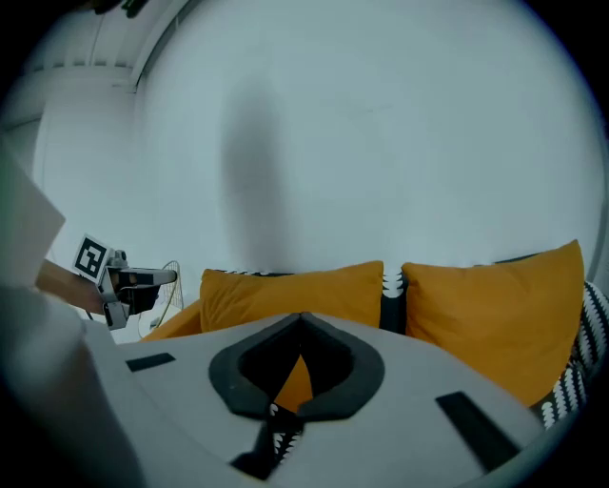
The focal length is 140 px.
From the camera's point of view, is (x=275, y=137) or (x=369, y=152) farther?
(x=275, y=137)

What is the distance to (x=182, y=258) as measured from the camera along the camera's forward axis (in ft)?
2.542

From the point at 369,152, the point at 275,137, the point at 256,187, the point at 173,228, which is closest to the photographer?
the point at 369,152

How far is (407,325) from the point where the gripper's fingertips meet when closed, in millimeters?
234

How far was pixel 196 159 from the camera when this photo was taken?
0.483m

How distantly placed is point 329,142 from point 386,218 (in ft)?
0.739

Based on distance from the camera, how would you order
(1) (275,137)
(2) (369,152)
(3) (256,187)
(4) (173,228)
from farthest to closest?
(4) (173,228) > (3) (256,187) > (1) (275,137) > (2) (369,152)

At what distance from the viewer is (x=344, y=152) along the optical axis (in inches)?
11.67

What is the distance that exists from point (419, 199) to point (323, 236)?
0.252m

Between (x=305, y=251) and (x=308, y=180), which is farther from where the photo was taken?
(x=305, y=251)

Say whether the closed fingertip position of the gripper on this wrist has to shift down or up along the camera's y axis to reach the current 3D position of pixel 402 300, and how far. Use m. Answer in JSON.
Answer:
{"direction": "down", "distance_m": 0.084}

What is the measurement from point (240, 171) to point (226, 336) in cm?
48.0

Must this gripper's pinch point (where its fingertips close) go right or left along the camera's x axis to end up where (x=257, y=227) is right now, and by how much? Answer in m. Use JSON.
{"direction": "left", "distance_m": 0.140}

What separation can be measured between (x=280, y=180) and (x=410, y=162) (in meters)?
0.327

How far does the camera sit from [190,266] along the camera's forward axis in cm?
75.1

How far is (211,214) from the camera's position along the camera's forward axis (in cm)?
54.0

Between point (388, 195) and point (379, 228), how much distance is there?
7.9 centimetres

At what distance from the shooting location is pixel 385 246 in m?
0.325

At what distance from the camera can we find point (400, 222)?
296 mm

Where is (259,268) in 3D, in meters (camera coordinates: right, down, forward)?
(-0.158, 0.101, 0.517)

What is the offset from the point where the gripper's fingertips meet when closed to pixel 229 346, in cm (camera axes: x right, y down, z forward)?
(-2.9, 0.0, -4.8)

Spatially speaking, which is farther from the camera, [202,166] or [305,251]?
[202,166]

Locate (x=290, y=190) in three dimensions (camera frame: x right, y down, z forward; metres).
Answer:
(-0.030, -0.138, 0.378)

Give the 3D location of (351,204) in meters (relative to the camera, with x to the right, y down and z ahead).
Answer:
(0.119, -0.088, 0.329)

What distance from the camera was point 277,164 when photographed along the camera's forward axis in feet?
1.210

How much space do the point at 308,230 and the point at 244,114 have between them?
1.384ft

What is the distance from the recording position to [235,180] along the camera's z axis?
1.448 feet
